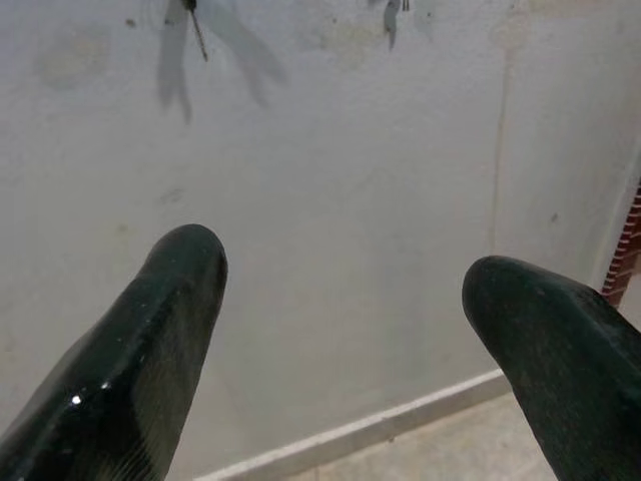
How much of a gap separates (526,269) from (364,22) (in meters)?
0.448

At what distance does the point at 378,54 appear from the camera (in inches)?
18.90

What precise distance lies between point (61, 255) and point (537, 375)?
0.528 metres

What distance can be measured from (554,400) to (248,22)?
444 millimetres

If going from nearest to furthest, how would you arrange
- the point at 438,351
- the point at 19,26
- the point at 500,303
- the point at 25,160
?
1. the point at 500,303
2. the point at 19,26
3. the point at 25,160
4. the point at 438,351

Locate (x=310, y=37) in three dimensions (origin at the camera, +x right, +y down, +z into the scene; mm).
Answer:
(-10, -220, 446)

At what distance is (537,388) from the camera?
77 millimetres

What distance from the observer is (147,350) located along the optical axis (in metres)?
0.061

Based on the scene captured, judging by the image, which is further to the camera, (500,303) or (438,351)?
(438,351)

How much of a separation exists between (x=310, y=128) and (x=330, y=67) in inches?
2.87

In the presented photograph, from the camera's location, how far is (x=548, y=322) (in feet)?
0.239

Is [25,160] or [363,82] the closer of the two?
[25,160]

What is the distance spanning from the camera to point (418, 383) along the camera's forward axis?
0.841 meters

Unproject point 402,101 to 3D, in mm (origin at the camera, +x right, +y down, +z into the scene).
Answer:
(105, -173, 519)

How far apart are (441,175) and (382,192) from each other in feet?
0.314

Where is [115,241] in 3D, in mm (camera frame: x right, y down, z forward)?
(-247, 5, 488)

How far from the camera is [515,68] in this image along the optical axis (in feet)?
1.793

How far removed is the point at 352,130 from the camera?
0.515 m

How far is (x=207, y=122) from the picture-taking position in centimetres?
45.4

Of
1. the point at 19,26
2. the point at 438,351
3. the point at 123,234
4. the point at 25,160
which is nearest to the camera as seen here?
the point at 19,26

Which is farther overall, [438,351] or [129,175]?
[438,351]

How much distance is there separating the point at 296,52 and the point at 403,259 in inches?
13.85

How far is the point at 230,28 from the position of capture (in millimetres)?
416
